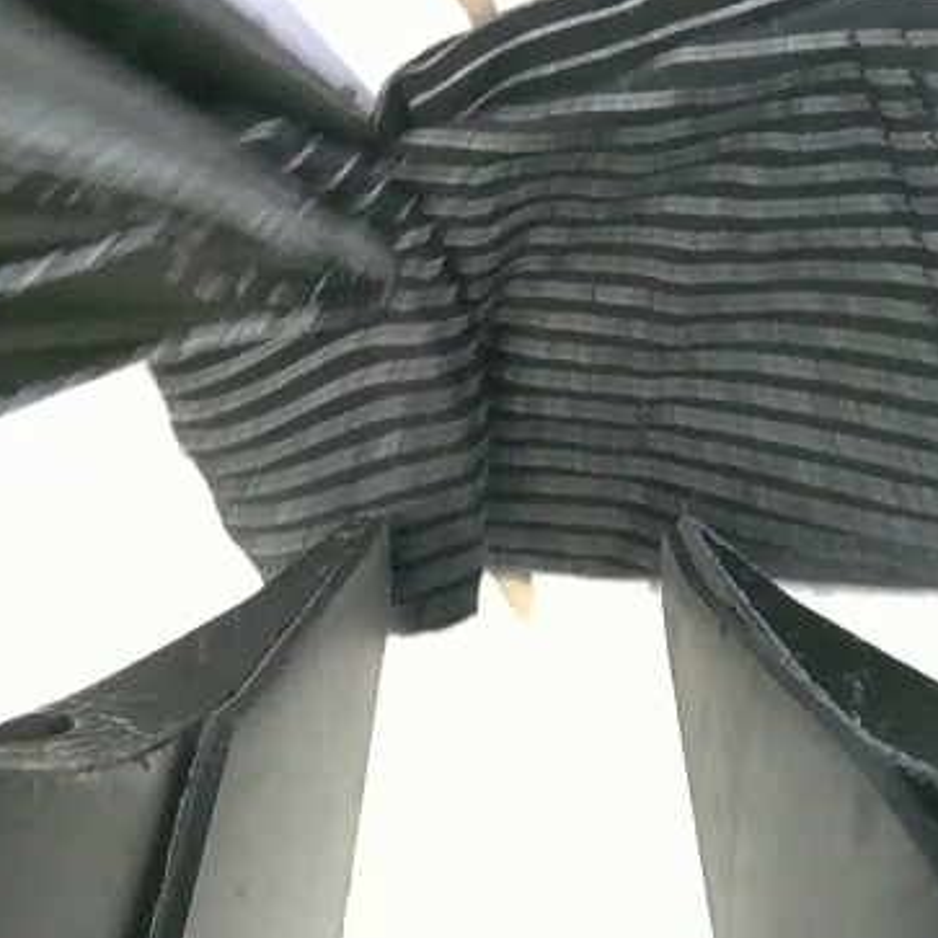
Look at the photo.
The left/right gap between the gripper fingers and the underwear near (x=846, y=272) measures 4.4 cm to the right.
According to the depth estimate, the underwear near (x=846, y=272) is 13.5 cm from the camera.
